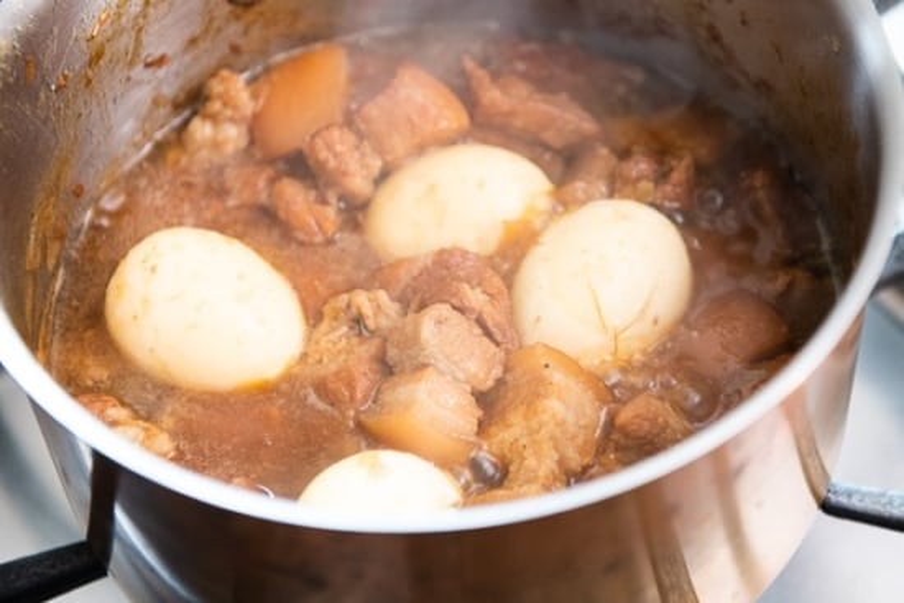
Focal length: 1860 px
Question: What distance is the pork belly piece seen at (543, 419) from the camera at?
Answer: The estimated depth of the pork belly piece seen at (543, 419) from the camera is 43.4 centimeters.

Question: What distance is the peeled white egg seen at (204, 311) from the camera at?
Answer: The estimated depth of the peeled white egg seen at (204, 311) from the camera is 46.1 centimeters.

Question: What distance is the spot at (109, 459) from the camera at?
Answer: The estimated depth of the spot at (109, 459) from the camera is 36.2 centimeters.

Question: What distance is the spot at (786, 240) from the camera at?
Answer: The estimated depth of the spot at (786, 240) from the camera is 50.0 centimeters.

